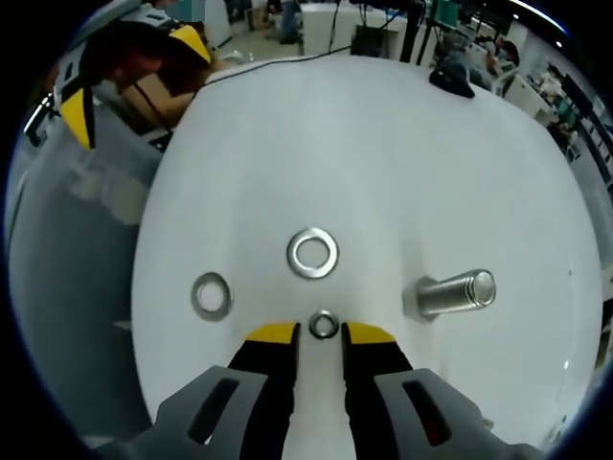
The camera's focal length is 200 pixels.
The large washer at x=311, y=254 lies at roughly 14 cm from the camera.
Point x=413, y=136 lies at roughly 19 cm from the camera.
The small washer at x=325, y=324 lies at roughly 12 cm from the camera.
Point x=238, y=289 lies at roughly 13 cm from the camera.
